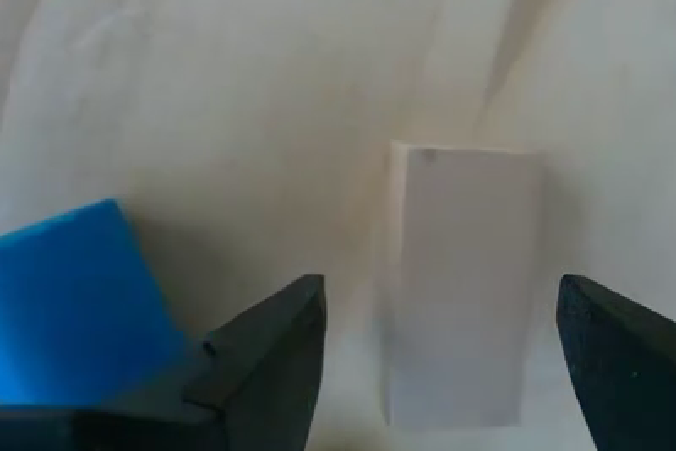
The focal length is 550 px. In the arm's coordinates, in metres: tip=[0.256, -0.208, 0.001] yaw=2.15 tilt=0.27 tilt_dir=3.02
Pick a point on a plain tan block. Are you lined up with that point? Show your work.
Plain tan block: at (462, 286)
Going straight down, the gripper lands at: (441, 288)
Error right in the picture ≈ 0.004 m
Error up in the picture ≈ -0.001 m
Picture right, in the arm's axes = (cos(yaw), sin(yaw)) = (cos(2.15), sin(2.15)) = (-0.547, 0.837)
Picture up, in the arm's axes = (-sin(yaw), cos(yaw)) = (-0.837, -0.547)
Move = error right · picture right + error up · picture up = 0.004 · (-0.547, 0.837) + (-0.001) · (-0.837, -0.547) = (-0.001, 0.004) m
New position = tip + move = (0.256, -0.208) + (-0.001, 0.004) = (0.255, -0.204) m
Length of the move = √((-0.001)² + 0.004²) = 0.004 m
Lined up (within 0.02 m)? 0.004 < 0.02, so yes
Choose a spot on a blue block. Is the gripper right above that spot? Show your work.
Blue block: at (51, 304)
Going straight down, the gripper lands at: (441, 288)
Error right in the picture ≈ -0.072 m
Error up in the picture ≈ 0.004 m
Picture right, in the arm's axes = (cos(yaw), sin(yaw)) = (cos(2.15), sin(2.15)) = (-0.547, 0.837)
Picture up, in the arm's axes = (-sin(yaw), cos(yaw)) = (-0.837, -0.547)
Move = error right · picture right + error up · picture up = -0.072 · (-0.547, 0.837) + 0.004 · (-0.837, -0.547) = (0.036, -0.062) m
New position = tip + move = (0.256, -0.208) + (0.036, -0.062) = (0.292, -0.270) m
Length of the move = √(0.036² + (-0.062)²) = 0.072 m
Lined up (within 0.02 m)? 0.072 ≥ 0.02, so no
